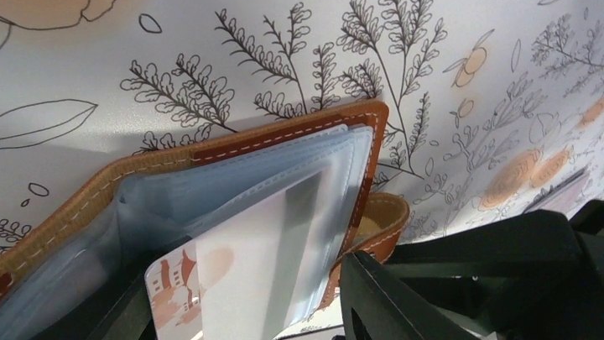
Input: So how far away from us is the brown card holder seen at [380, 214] in this picture, in meters? Roughly is fine. Just the number.
Output: 0.13
Input: Tell me which way, left or right, the TCP should go for the brown card holder.
Output: right
